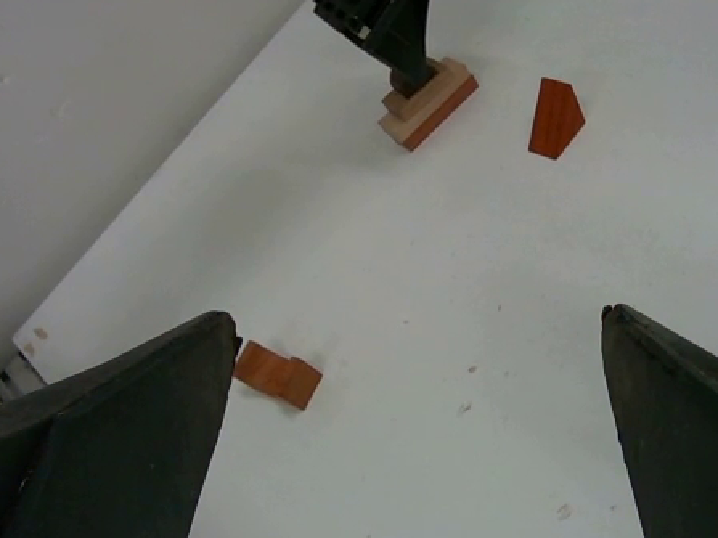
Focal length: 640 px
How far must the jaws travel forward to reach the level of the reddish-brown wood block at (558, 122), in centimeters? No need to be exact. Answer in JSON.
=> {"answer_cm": 30}
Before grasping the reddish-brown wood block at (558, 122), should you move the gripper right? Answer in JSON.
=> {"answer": true}
